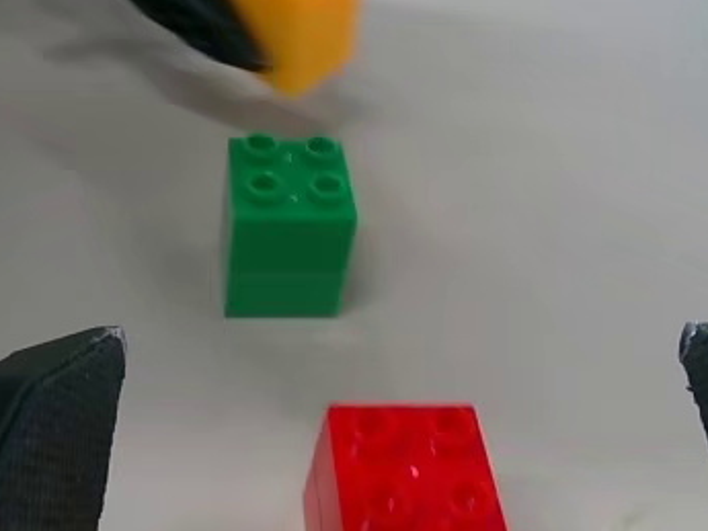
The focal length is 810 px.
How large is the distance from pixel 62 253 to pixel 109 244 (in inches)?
0.49

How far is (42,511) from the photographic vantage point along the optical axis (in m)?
0.073

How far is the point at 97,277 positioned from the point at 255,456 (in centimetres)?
6.5

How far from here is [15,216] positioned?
0.713 ft

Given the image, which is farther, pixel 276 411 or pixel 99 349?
pixel 276 411

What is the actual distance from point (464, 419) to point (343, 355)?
0.058m

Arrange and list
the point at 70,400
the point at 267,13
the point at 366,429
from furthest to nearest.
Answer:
1. the point at 267,13
2. the point at 366,429
3. the point at 70,400

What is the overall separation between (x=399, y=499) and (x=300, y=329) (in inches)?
3.01

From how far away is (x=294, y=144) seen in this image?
8.03 inches

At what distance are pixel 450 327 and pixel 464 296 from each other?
0.042 feet

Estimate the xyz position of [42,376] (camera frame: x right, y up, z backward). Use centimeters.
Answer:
(-3.0, -1.1, -7.7)

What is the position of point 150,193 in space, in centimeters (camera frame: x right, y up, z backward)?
(-5.9, 2.1, -23.4)

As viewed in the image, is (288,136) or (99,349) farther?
(288,136)

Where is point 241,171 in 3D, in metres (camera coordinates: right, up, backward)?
(-0.027, 0.023, -0.195)

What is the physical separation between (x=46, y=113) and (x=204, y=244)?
2.79 inches

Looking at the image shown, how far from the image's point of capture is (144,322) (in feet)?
0.670

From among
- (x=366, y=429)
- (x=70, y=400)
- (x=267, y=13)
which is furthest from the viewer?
(x=267, y=13)

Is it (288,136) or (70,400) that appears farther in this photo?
(288,136)

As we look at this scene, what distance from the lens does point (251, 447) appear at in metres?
0.186

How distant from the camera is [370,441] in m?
0.151

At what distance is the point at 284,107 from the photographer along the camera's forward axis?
270mm

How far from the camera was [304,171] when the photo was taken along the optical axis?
0.655 ft

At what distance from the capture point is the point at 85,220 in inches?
8.73
